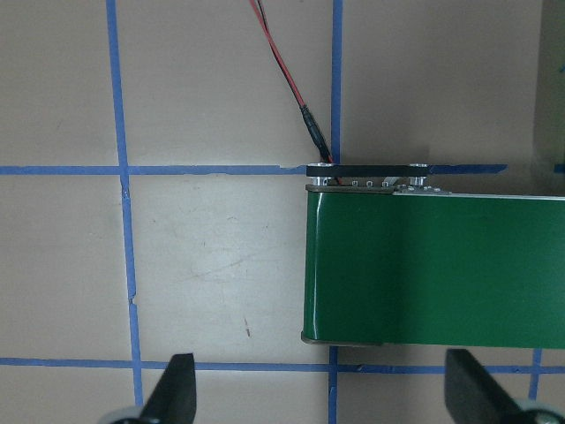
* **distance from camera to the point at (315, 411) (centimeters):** 50
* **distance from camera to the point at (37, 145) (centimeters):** 46
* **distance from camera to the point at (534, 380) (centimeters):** 48
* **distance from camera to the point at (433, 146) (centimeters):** 44
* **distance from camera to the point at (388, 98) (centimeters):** 44
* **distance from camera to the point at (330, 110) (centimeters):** 44
